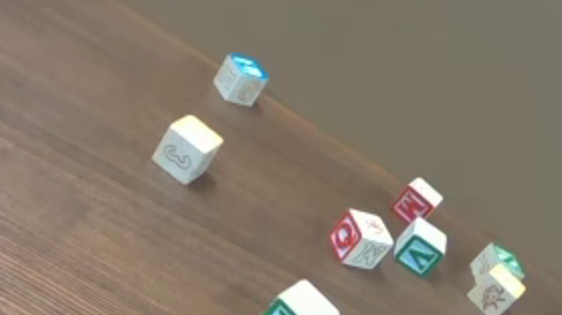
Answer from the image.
Which way should I slide the crop box to centre the small white letter cube located at (189, 144), left or right?
left
Which is horizontally closer to the image's right edge, the small white letter cube located at (189, 144) or the red-faced cube located at (360, 235)?
the red-faced cube
